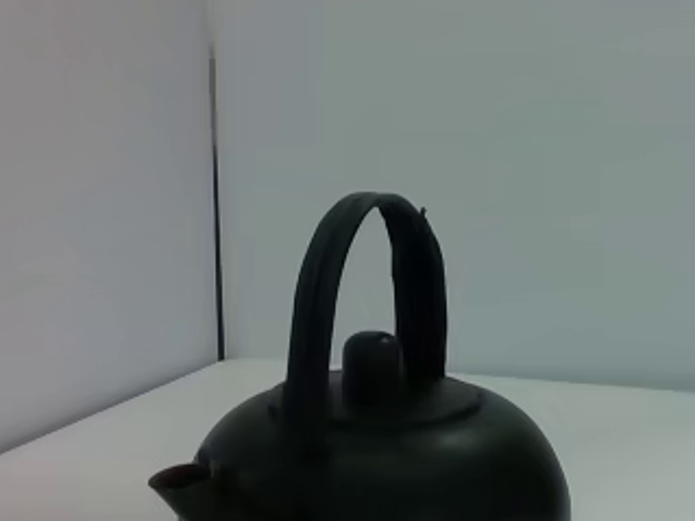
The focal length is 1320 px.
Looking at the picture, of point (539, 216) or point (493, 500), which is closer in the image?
point (493, 500)

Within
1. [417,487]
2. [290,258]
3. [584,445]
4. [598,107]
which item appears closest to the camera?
[417,487]

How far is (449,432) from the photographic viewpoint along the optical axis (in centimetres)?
42.9

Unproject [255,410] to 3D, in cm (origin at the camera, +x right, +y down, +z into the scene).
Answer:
(-3.1, 5.1, 45.0)

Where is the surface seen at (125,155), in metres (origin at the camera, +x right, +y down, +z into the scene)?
(-0.136, -0.064, 0.837)

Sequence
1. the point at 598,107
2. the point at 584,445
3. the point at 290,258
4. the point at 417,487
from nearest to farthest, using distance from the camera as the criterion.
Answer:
the point at 417,487 → the point at 584,445 → the point at 598,107 → the point at 290,258

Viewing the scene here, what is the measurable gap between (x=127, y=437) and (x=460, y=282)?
253mm

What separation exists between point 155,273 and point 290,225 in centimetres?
10.6

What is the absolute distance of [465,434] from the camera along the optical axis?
0.43 meters

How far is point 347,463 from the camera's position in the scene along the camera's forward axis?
413 mm

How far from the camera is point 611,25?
821 mm

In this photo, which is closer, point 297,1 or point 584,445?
point 584,445

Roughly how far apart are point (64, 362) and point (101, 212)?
0.308 feet

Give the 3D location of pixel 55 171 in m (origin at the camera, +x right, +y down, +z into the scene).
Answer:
(-0.164, -0.050, 0.770)

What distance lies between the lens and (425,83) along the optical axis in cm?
87.6

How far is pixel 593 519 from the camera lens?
1.943ft

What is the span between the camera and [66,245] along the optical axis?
0.79 meters

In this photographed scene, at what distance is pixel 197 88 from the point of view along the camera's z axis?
914 mm

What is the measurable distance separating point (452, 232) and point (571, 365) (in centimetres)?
12.0

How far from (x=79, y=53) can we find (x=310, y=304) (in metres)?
0.42

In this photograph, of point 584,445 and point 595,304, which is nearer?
point 584,445

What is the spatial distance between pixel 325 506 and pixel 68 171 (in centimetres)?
42.7

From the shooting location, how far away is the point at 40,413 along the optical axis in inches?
30.29
